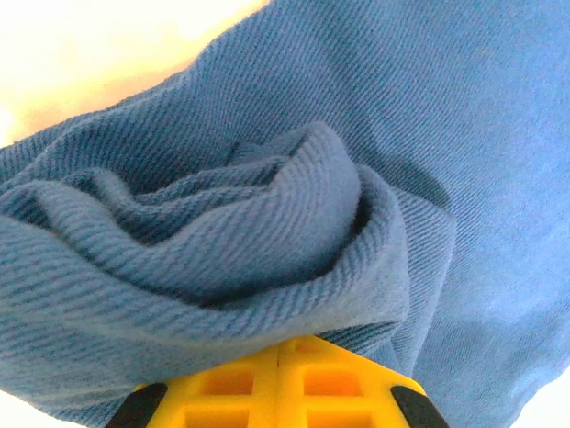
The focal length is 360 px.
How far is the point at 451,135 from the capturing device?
0.122 metres

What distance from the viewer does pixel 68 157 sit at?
0.080 metres

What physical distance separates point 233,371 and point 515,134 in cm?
13.1

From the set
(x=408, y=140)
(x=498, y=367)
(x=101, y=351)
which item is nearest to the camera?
(x=101, y=351)

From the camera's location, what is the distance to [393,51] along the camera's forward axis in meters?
0.108

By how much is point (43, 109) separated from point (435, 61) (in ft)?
0.371

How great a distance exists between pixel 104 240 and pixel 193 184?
0.083 ft

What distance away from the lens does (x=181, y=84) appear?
0.090m

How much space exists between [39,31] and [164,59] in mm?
28

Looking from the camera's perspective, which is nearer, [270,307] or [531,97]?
[270,307]

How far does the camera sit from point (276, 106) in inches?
3.97

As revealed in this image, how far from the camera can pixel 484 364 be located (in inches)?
6.72

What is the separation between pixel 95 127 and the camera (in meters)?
0.082

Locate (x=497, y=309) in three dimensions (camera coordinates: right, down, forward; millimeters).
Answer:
(98, 44, 167)

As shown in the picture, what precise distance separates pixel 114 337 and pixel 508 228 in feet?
0.496

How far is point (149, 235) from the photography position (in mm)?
72

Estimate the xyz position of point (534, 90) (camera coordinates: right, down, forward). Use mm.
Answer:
(92, -46, 134)

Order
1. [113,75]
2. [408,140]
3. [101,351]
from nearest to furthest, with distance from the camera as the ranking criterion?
1. [101,351]
2. [113,75]
3. [408,140]

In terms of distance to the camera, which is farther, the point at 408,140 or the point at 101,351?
the point at 408,140

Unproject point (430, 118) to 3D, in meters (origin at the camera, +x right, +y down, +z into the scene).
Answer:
(0.047, -0.031, 0.117)

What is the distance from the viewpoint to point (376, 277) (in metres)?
0.075

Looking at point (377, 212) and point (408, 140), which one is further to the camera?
point (408, 140)

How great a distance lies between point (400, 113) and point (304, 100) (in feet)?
0.104
